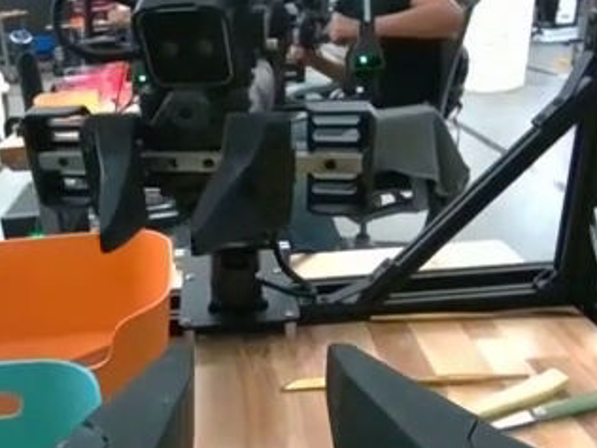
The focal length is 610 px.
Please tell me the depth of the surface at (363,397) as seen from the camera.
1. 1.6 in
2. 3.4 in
2
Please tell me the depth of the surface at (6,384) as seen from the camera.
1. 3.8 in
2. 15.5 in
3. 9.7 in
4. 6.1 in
2
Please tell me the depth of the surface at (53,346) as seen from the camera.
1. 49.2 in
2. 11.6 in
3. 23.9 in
3
